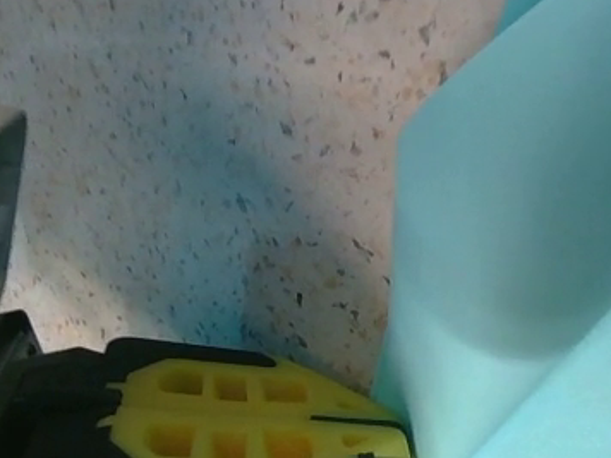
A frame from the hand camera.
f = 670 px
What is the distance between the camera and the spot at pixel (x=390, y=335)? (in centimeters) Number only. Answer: 15.1
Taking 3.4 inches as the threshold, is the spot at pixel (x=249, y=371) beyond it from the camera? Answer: Yep
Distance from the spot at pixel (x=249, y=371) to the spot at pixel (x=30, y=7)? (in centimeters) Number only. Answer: 15.1
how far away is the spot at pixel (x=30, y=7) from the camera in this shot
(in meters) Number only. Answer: 0.231
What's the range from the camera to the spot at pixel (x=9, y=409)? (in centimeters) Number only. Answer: 13.8
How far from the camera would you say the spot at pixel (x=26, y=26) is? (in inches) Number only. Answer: 9.3
